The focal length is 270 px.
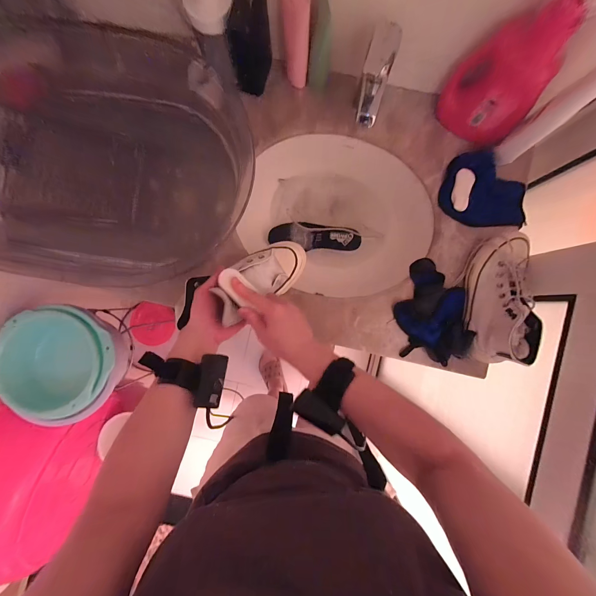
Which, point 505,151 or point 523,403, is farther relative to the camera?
point 505,151

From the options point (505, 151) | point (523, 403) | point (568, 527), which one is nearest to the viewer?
point (568, 527)

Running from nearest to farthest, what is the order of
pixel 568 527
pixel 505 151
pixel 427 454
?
1. pixel 427 454
2. pixel 568 527
3. pixel 505 151

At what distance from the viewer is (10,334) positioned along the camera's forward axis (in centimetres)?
79.6

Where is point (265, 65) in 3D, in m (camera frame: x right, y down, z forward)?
(-0.063, -0.460, 0.526)

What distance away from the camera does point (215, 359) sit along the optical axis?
1.208 feet

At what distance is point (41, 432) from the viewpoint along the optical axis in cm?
82.6

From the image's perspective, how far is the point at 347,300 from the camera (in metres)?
0.544

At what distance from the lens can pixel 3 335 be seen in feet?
2.603

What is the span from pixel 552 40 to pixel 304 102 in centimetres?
39.6

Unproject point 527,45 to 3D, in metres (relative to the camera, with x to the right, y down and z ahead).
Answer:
(0.340, -0.373, 0.395)

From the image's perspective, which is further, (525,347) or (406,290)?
(406,290)

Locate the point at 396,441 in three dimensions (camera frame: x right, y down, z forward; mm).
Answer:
(120, 175, 324)

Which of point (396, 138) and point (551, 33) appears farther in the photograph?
point (396, 138)

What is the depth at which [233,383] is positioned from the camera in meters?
1.280

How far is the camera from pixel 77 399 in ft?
2.505

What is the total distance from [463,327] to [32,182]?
37.39 inches

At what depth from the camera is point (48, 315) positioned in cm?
84.7

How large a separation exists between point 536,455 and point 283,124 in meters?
0.755

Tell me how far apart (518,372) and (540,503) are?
0.202 m

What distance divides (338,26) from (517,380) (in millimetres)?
800

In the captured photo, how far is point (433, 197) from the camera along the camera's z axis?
55.8 centimetres

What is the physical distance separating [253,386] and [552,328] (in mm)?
1140
